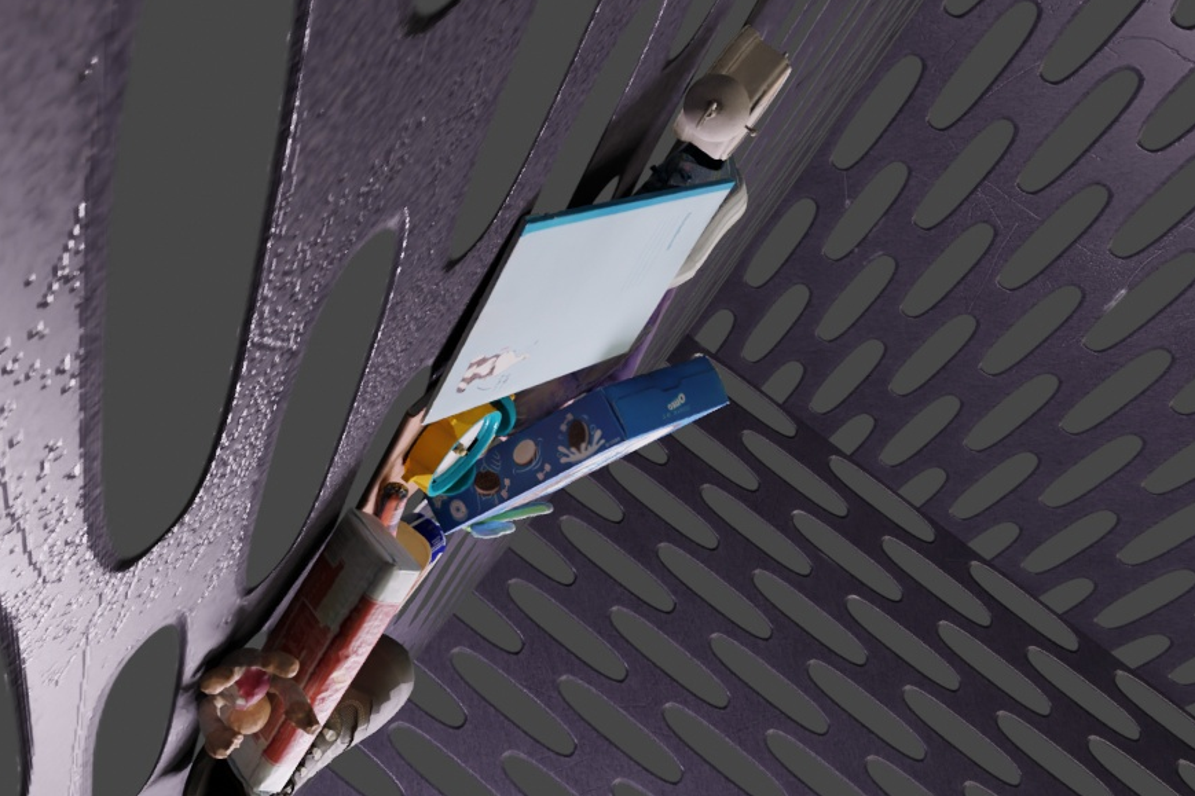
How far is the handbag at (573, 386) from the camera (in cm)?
119.8
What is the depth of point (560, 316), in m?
0.917
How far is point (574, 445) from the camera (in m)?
1.165
